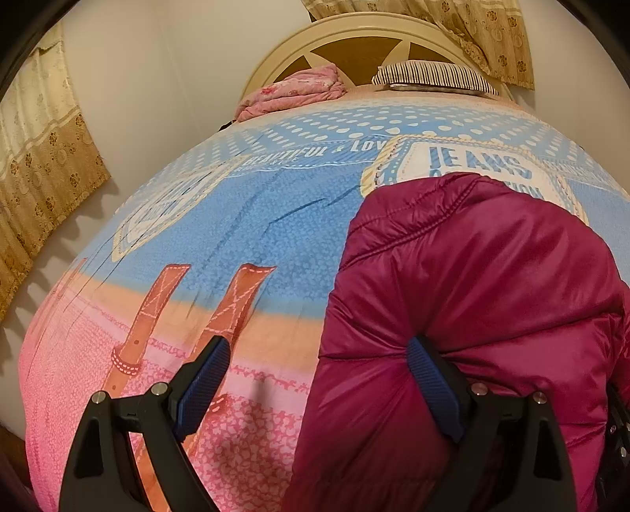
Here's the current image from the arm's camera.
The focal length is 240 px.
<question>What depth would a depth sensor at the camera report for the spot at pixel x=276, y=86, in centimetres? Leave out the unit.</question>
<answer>95.8</answer>
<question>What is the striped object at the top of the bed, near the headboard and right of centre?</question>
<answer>A pillow</answer>
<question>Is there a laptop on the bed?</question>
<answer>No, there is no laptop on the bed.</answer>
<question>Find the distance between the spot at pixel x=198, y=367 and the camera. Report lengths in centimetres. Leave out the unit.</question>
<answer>8.0</answer>
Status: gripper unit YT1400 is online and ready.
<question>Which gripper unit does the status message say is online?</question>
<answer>The status message says gripper unit YT1400 is online.</answer>
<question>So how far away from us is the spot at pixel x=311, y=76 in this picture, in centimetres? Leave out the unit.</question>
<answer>100.6</answer>
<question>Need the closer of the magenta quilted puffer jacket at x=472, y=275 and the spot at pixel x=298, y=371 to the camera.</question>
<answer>magenta quilted puffer jacket at x=472, y=275</answer>
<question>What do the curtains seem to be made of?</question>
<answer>Patterned fabric</answer>
